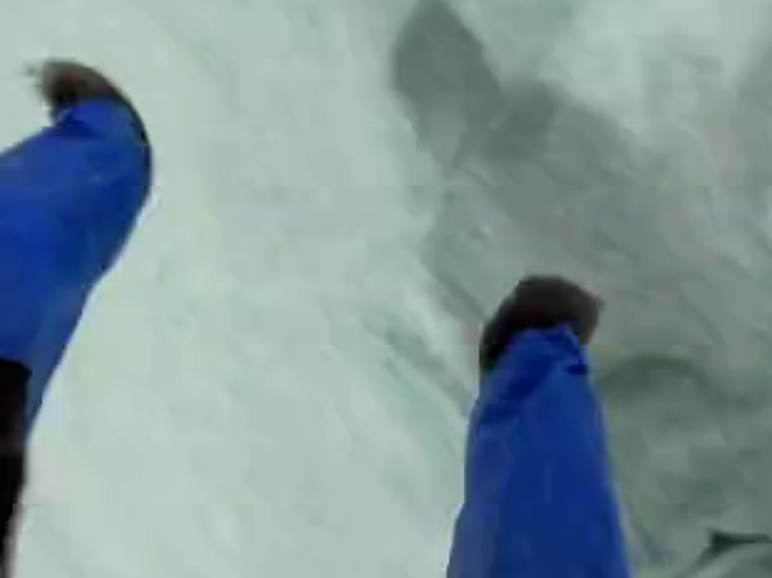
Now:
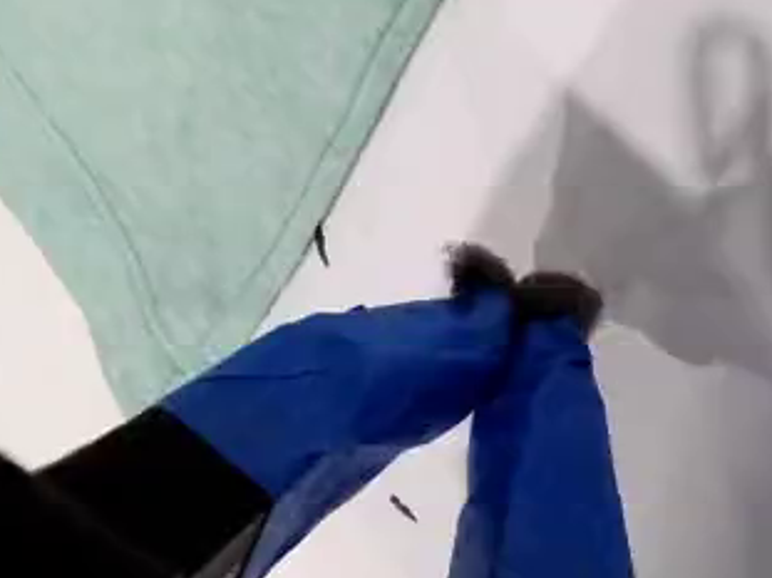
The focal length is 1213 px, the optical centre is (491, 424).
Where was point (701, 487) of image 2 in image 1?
out of view
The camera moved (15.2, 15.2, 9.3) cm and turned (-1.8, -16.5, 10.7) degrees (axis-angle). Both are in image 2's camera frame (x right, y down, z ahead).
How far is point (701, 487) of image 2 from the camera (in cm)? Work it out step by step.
Same point in image 1: out of view, so can't triangulate
Estimated depth: about 18.6 cm
